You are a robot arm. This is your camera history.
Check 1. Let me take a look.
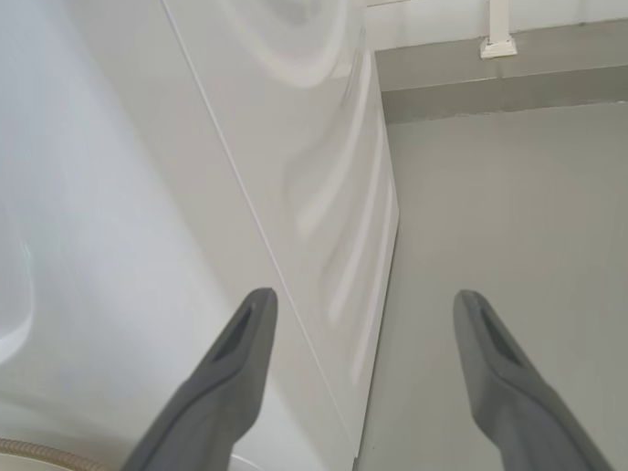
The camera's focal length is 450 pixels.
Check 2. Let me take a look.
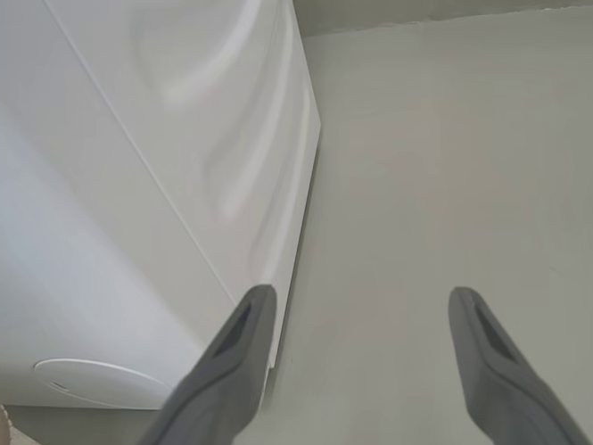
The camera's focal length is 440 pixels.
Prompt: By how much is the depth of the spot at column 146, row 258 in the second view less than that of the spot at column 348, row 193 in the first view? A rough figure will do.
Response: 20 cm

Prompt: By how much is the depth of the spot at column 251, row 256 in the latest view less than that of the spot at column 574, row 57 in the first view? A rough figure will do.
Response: 47 cm

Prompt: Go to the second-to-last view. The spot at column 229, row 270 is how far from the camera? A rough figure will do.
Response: 23 cm

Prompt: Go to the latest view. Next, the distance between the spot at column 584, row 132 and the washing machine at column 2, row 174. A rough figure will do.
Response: 64 cm

